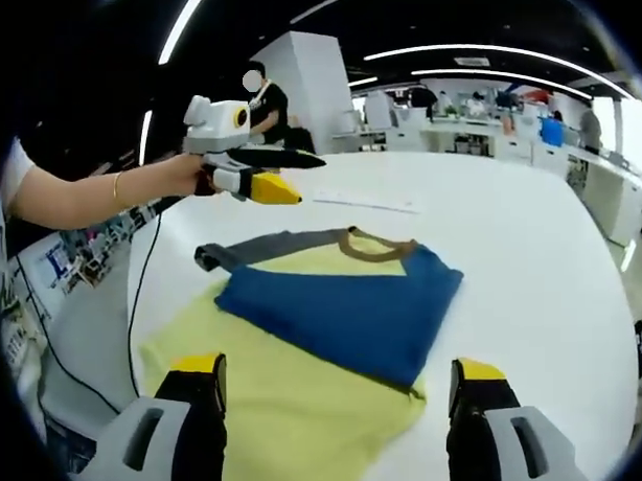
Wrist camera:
**Give me the range from the camera to the spot at pixel [268, 287]. Reply in plain English.**
The spot at pixel [268, 287] has a depth from the camera of 320 millimeters.

**Less than 400 millimeters from the camera: is that where the spot at pixel [277, 333] is?**
yes

**Let me know the depth of the spot at pixel [164, 272]. Reply in plain English.**
Relative to the camera, the spot at pixel [164, 272] sits at a depth of 486 millimeters.

**From this vantage point, how far off is the spot at pixel [264, 368]? Reply in plain English.**
Along the camera's viewing axis, the spot at pixel [264, 368] is 206 millimeters out.

**How far away from the viewer does the spot at pixel [486, 317] sit? Reply in plain English.**
Along the camera's viewing axis, the spot at pixel [486, 317] is 184 millimeters out.

**Okay, the spot at pixel [348, 99] versus the spot at pixel [335, 343]: which one's closer to the camera? Reply in plain English.**
Of the spot at pixel [348, 99] and the spot at pixel [335, 343], the one in front from the camera's view is the spot at pixel [335, 343].

**How distant is the spot at pixel [486, 317] from the spot at pixel [348, 99]? Reply in plain English.**
distance from the spot at pixel [348, 99] to the spot at pixel [486, 317] is roughly 3512 millimeters

